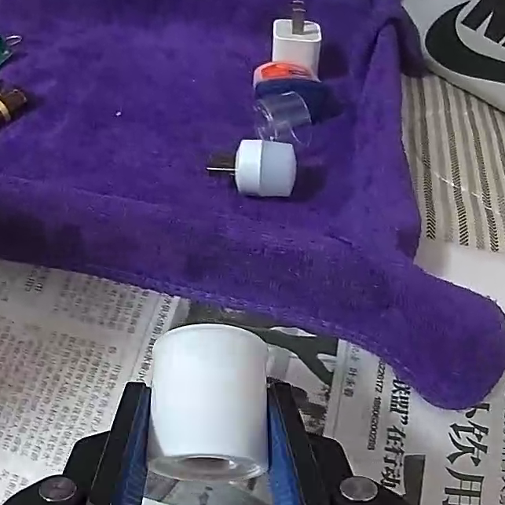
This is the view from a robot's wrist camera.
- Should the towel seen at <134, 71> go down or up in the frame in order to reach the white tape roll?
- down
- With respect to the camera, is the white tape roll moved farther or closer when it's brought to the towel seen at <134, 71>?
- farther
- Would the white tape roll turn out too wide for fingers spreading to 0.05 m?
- no
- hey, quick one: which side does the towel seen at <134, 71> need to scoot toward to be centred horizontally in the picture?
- right
